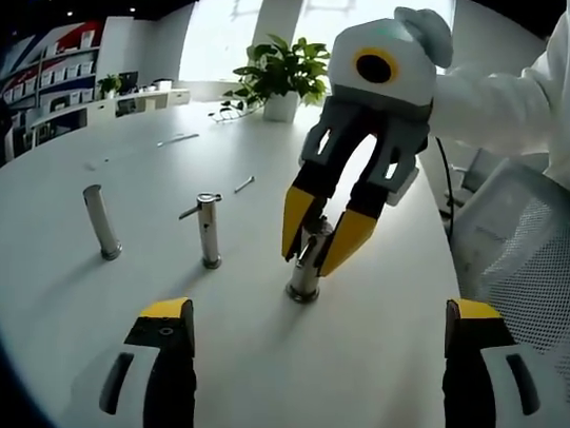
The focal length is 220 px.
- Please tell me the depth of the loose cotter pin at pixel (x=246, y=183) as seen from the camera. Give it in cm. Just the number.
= 31
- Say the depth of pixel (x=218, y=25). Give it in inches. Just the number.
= 100
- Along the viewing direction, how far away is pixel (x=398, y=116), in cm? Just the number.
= 14
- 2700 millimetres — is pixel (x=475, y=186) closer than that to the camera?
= yes
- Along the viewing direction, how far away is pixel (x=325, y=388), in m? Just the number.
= 0.10
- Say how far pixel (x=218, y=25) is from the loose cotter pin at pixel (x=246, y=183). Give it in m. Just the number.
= 3.85
